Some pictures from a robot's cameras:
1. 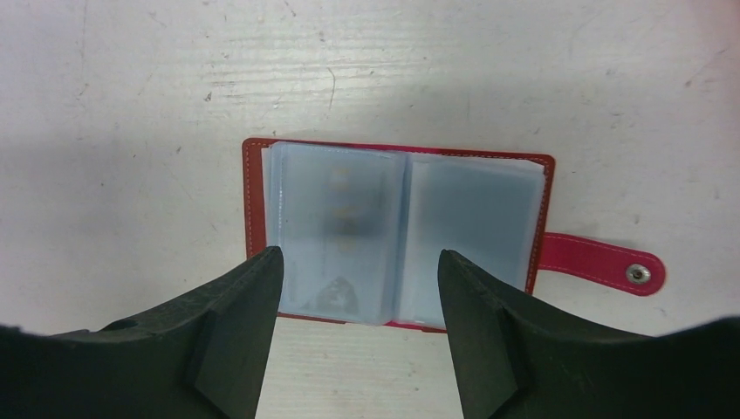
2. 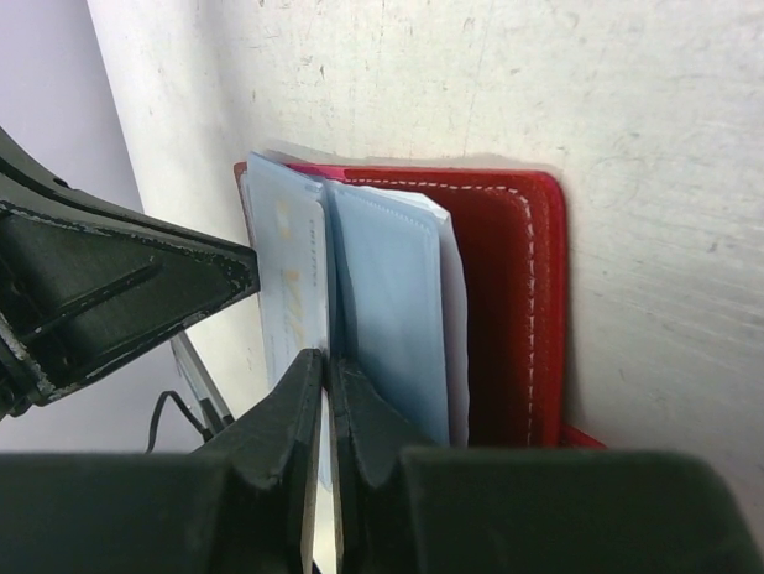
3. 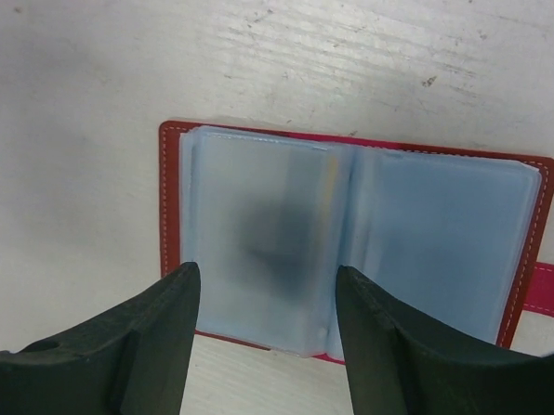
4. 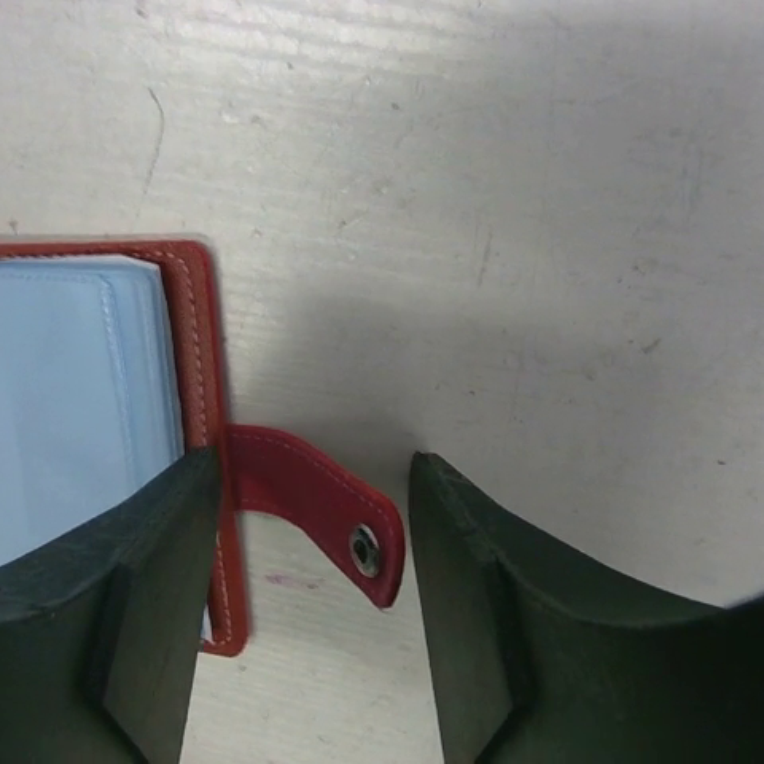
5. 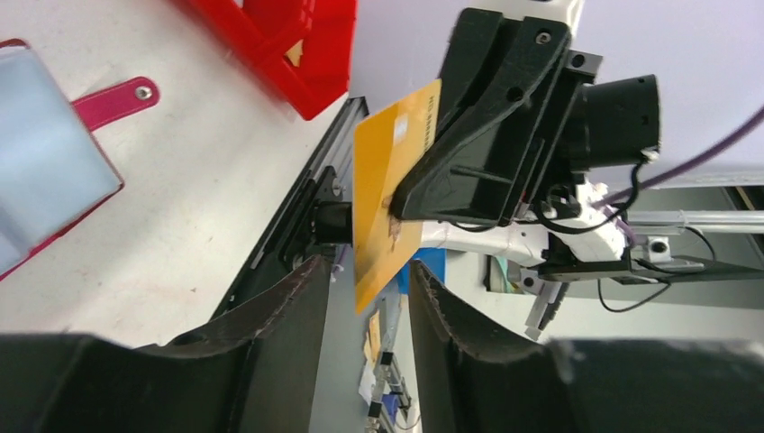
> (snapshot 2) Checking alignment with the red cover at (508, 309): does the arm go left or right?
right
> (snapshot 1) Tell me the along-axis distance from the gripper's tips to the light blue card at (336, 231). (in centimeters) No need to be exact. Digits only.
4
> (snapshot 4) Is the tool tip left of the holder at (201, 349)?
No
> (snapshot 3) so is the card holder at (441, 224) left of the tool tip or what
No
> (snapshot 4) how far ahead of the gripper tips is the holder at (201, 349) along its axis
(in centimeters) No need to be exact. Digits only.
2
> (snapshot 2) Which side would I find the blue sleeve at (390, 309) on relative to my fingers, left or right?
right
